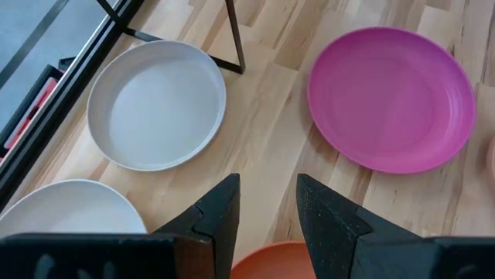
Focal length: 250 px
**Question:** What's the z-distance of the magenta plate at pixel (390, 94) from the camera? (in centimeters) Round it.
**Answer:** About 33 cm.

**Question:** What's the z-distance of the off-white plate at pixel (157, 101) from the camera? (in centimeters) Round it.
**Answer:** About 35 cm.

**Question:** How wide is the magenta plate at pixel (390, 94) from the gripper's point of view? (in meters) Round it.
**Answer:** Somewhere near 0.20 m.

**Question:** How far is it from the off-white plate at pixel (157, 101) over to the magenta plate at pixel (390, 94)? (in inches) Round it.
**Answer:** 12 in or so.

